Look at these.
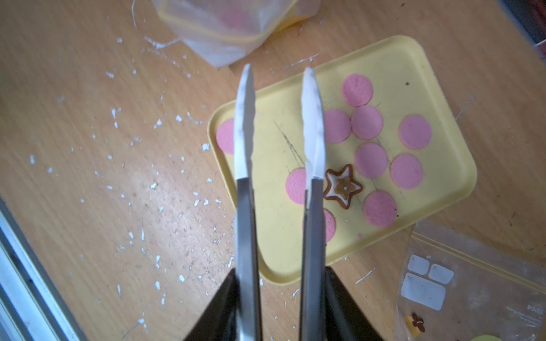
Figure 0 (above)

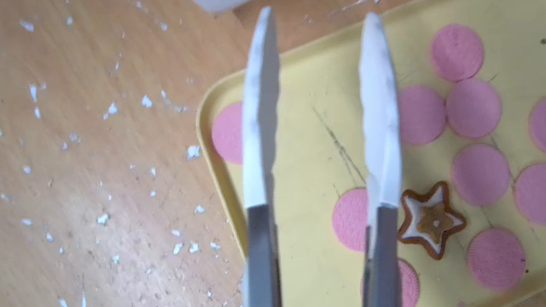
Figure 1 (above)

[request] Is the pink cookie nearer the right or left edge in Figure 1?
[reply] right
